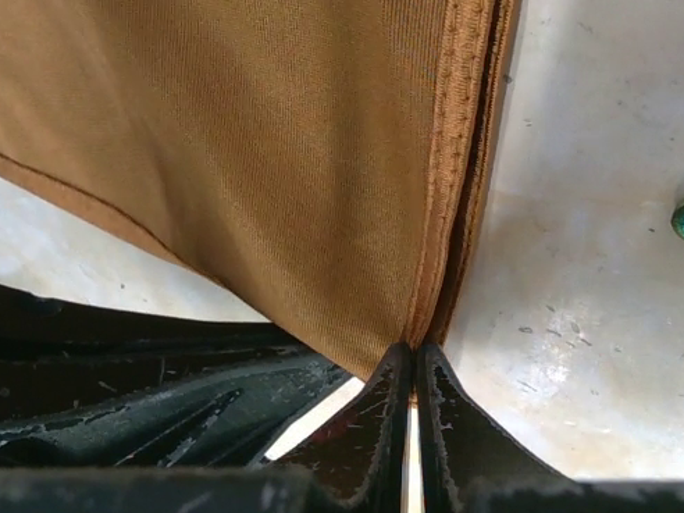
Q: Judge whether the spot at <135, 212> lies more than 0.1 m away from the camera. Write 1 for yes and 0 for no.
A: 1
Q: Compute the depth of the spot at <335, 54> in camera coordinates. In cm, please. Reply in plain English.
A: The spot at <335, 54> sits 12.1 cm from the camera.
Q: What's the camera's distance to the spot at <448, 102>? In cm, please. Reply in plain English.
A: Along the camera's viewing axis, the spot at <448, 102> is 11.0 cm out.
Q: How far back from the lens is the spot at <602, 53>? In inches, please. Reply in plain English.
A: Relative to the camera, the spot at <602, 53> sits at a depth of 3.6 in.
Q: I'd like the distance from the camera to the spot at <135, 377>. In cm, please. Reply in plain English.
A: The spot at <135, 377> lies at roughly 14.3 cm from the camera.
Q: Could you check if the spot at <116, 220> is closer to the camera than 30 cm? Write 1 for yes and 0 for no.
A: 1
